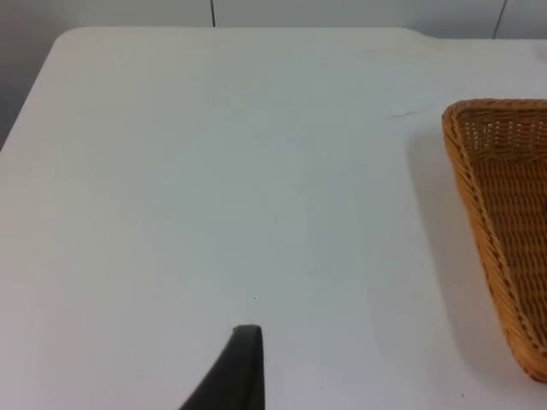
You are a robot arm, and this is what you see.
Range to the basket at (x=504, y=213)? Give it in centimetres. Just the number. 52.6
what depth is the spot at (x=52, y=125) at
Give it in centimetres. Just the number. 62.3
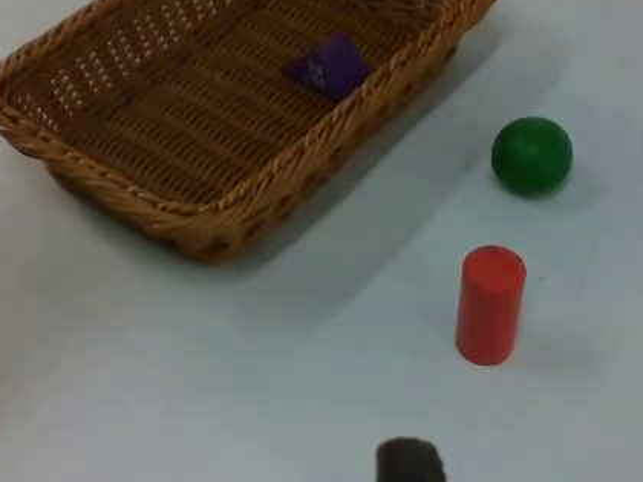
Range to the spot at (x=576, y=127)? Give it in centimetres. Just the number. 57.7
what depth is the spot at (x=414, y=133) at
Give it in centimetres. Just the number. 57.7
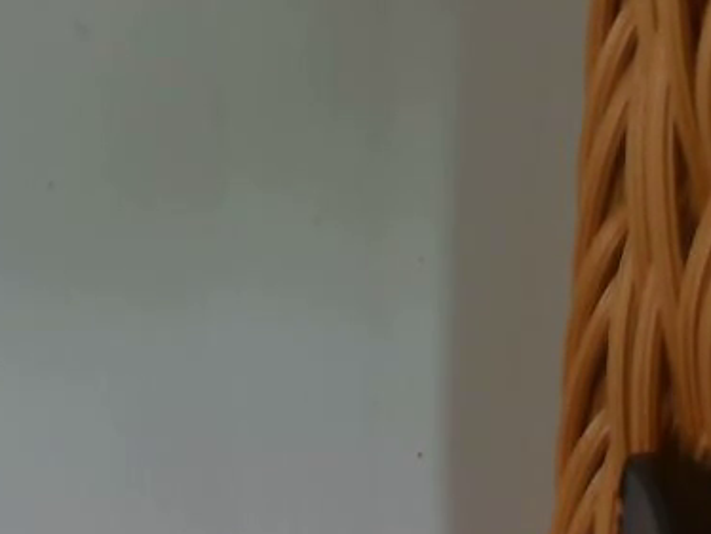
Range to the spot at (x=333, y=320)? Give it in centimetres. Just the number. 22.1
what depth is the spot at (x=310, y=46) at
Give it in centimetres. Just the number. 20.6
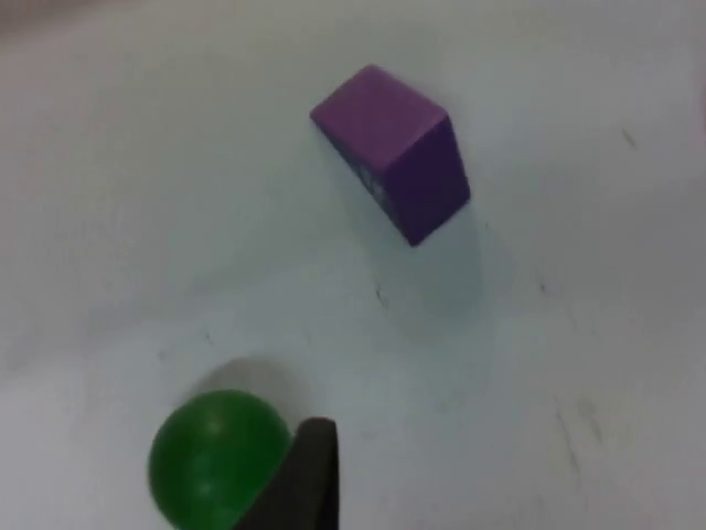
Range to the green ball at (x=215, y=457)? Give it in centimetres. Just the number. 18.9
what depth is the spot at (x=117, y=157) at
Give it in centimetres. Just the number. 21.9
